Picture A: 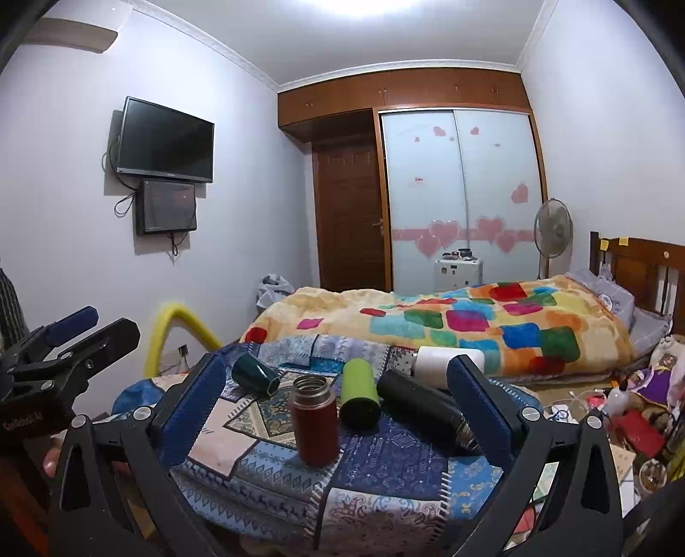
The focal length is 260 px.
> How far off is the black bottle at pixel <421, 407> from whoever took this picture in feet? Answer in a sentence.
In camera coordinates, the black bottle at pixel <421, 407> has a depth of 1.2 ft.
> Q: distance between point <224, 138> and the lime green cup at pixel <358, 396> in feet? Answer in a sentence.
The real-world distance between point <224, 138> and the lime green cup at pixel <358, 396> is approximately 6.6 ft.
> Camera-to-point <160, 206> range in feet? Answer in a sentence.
From the viewpoint of this photo, point <160, 206> is 3.7 ft away.
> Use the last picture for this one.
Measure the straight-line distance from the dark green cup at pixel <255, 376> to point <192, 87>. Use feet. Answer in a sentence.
The direct distance between the dark green cup at pixel <255, 376> and point <192, 87> works out to 6.3 ft.
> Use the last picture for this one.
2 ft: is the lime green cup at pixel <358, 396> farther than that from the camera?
No
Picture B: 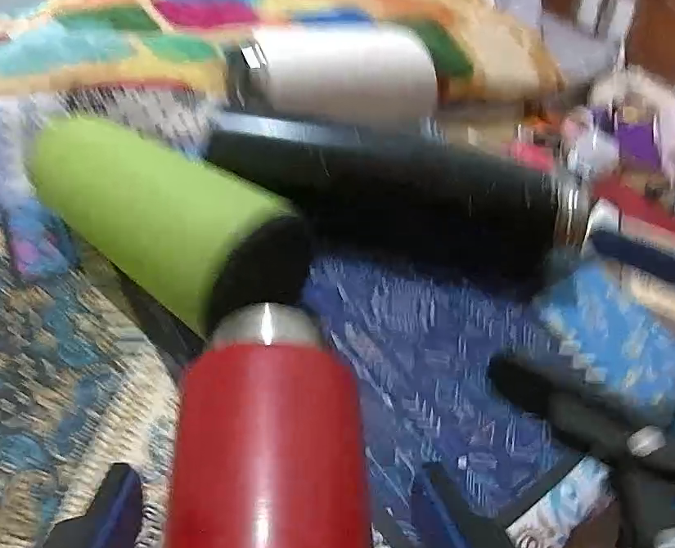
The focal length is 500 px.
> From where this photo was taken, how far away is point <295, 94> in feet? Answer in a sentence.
The camera sees point <295, 94> at a depth of 1.0 ft.
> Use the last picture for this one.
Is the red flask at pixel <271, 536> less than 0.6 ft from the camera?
Yes
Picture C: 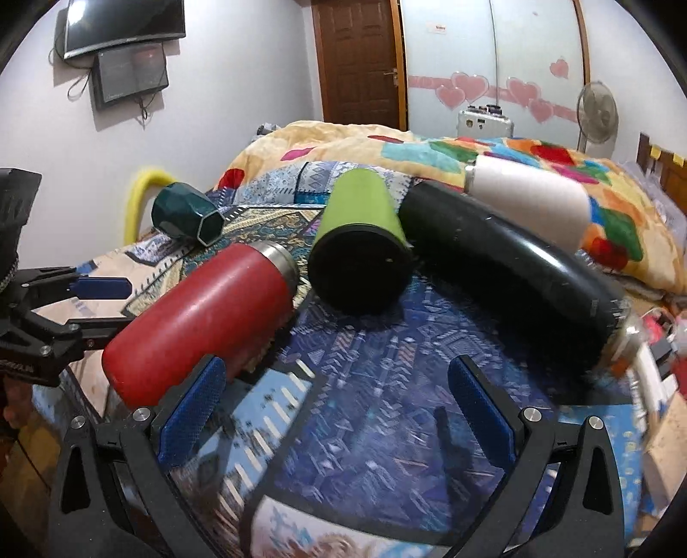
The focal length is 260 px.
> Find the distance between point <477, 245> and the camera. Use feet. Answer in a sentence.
From the lens, point <477, 245> is about 0.5 ft away.
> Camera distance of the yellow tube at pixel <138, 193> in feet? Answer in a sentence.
The yellow tube at pixel <138, 193> sits 3.1 ft from the camera.
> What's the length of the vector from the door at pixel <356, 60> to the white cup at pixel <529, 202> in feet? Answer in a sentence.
The straight-line distance between the door at pixel <356, 60> and the white cup at pixel <529, 202> is 9.1 ft.
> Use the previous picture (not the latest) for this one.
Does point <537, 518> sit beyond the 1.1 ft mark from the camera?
No
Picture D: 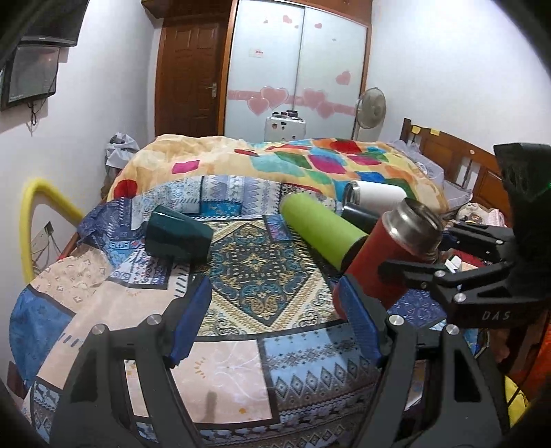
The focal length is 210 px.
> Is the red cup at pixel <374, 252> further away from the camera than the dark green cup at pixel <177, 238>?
No
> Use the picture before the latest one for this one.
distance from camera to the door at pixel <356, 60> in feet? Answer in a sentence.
In camera coordinates, the door at pixel <356, 60> has a depth of 6.3 ft.
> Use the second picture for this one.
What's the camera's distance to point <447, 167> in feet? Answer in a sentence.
Point <447, 167> appears at a camera distance of 0.8 ft.
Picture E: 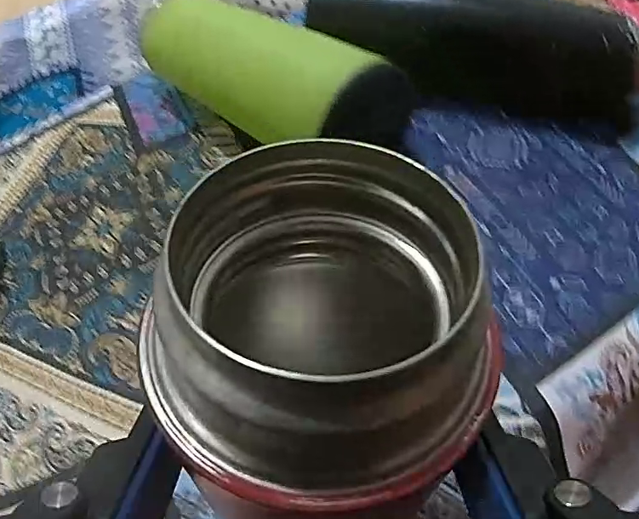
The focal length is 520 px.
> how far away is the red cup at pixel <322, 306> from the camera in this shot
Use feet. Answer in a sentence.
The red cup at pixel <322, 306> sits 0.4 ft from the camera.
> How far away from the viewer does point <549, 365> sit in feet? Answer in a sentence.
The camera is separated from point <549, 365> by 0.6 ft.
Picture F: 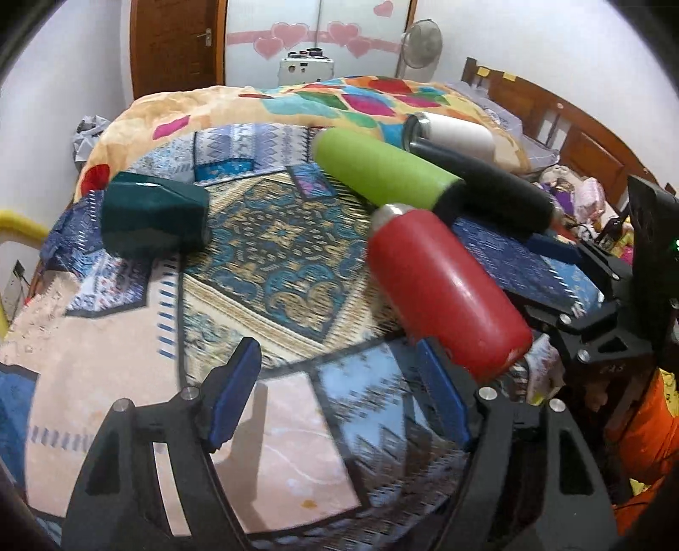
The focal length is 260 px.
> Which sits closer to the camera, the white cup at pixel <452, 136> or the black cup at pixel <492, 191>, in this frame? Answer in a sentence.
Of the white cup at pixel <452, 136> and the black cup at pixel <492, 191>, the lower depth value goes to the black cup.
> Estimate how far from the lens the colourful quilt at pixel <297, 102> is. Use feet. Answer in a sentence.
Measured from the camera, the colourful quilt at pixel <297, 102> is 1.7 ft away.
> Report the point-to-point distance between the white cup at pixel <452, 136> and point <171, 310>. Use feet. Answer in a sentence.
The distance from the white cup at pixel <452, 136> to point <171, 310> is 1.2 ft.
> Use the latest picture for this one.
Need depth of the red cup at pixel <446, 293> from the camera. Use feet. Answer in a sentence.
The red cup at pixel <446, 293> sits 0.4 ft from the camera.
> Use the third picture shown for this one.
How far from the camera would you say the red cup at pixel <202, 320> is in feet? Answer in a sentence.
The depth of the red cup at pixel <202, 320> is 0.4 ft.
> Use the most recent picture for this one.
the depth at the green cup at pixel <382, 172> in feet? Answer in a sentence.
From where the picture was taken, the green cup at pixel <382, 172> is about 0.7 ft away.
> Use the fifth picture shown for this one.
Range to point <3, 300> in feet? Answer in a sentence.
Point <3, 300> has a depth from the camera of 0.8 ft.
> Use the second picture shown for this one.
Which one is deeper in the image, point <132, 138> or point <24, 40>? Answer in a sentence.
Of point <24, 40> and point <132, 138>, the more remote from the camera is point <24, 40>.
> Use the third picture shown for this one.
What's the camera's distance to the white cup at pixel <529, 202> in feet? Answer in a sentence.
From the lens, the white cup at pixel <529, 202> is about 0.6 ft away.
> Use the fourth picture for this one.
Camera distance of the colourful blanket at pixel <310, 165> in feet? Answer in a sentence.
In camera coordinates, the colourful blanket at pixel <310, 165> has a depth of 2.7 ft.
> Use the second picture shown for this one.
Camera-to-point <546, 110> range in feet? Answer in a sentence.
Point <546, 110> is at a depth of 3.3 ft.
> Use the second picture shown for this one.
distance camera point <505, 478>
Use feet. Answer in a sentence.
Point <505, 478> appears at a camera distance of 0.6 ft.
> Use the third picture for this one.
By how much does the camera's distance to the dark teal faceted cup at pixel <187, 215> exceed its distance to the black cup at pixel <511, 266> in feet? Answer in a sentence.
Behind the black cup at pixel <511, 266>, at a greater camera distance, sits the dark teal faceted cup at pixel <187, 215>, by 0.4 ft.
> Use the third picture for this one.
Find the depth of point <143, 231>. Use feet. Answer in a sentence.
Relative to the camera, point <143, 231> sits at a depth of 3.5 ft.
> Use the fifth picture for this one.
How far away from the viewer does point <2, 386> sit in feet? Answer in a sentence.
The distance from the camera to point <2, 386> is 0.7 ft.
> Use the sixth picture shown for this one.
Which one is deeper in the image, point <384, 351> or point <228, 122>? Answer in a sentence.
When point <228, 122> and point <384, 351> are compared by camera distance, the farther is point <228, 122>.
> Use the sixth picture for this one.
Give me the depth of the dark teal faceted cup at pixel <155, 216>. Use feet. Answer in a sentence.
The photo places the dark teal faceted cup at pixel <155, 216> at a depth of 0.5 ft.
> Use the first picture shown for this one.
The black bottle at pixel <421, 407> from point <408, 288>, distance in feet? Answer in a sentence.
Measured point to point, the black bottle at pixel <421, 407> and point <408, 288> are 6.8 ft apart.
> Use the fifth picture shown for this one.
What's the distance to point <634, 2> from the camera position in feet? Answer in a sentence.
The depth of point <634, 2> is 2.2 ft.
